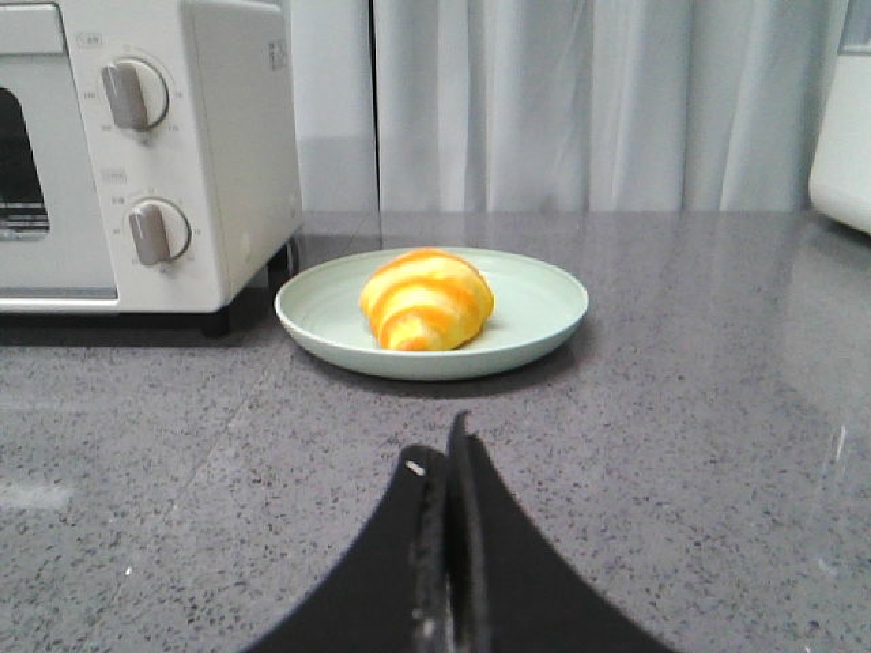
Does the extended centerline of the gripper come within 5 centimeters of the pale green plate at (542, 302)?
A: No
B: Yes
A

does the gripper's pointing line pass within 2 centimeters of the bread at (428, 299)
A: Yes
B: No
B

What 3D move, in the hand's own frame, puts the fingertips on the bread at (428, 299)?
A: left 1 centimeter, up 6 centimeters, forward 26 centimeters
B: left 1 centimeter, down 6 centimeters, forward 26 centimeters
B

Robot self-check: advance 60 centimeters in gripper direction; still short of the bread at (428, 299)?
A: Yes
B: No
B

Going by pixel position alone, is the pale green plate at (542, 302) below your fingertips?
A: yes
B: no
B

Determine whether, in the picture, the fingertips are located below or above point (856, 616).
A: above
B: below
A

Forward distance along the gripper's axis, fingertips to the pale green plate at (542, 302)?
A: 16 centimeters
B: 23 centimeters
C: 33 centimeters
C

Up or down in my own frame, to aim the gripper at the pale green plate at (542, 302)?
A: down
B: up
A

